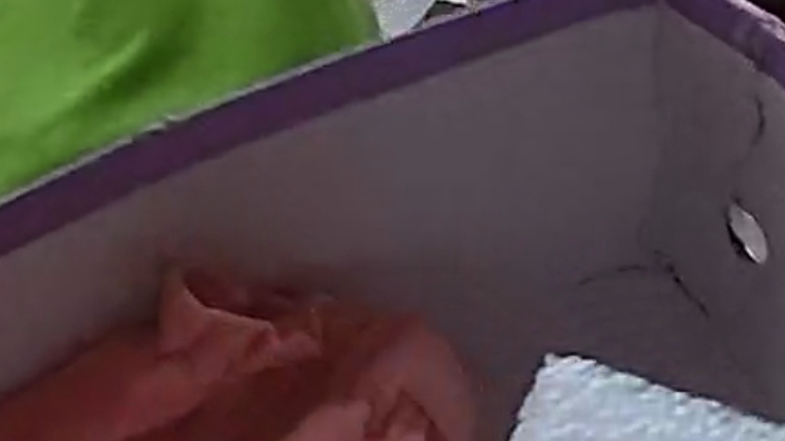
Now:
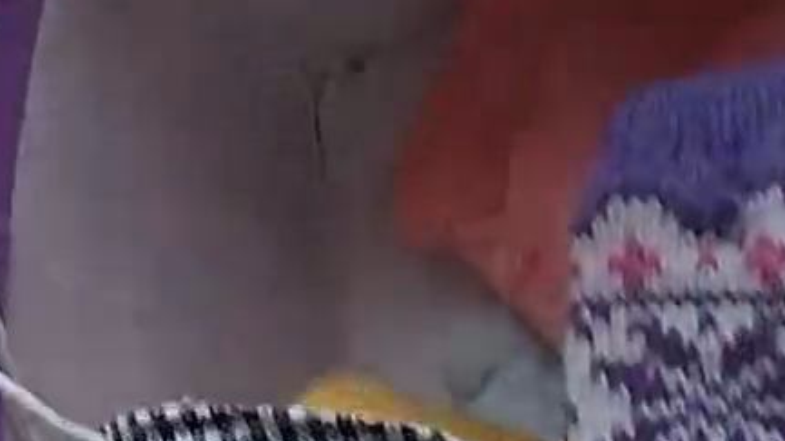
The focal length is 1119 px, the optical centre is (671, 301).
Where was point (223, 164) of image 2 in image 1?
out of view
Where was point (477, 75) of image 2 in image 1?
out of view
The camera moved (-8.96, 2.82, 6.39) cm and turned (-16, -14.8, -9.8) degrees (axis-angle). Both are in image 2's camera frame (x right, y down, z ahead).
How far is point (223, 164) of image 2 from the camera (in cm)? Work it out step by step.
Same point in image 1: out of view, so can't triangulate
Depth by eye ≈ 22.0 cm
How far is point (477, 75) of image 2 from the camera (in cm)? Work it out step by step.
Same point in image 1: out of view, so can't triangulate
Depth by eye ≈ 23.5 cm
